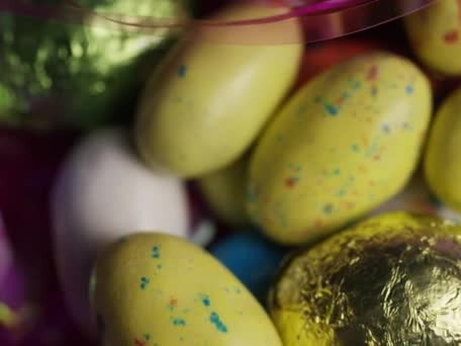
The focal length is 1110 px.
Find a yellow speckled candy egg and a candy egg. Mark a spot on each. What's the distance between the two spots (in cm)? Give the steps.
Yellow speckled candy egg: at (339, 148), depth ≈ 15.3 cm
Candy egg: at (106, 209), depth ≈ 16.0 cm
Difference across the image ≈ 3.4 cm
Depth difference = 16.0 − 15.3 = 0.7 cm
Straight-line distance = √(difference across the image² + depth difference²) = √(3.4² + 0.7²) = 3.5 cm
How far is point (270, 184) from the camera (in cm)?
15.7
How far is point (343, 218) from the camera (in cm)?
15.8
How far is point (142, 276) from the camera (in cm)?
14.2
